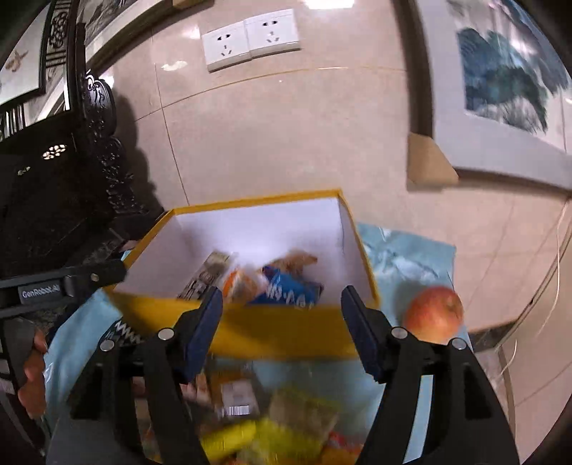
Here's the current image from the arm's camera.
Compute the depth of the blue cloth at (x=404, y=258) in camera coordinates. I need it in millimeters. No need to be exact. 335
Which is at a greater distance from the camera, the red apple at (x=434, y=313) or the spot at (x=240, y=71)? spot at (x=240, y=71)
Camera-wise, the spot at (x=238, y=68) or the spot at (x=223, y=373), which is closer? spot at (x=223, y=373)
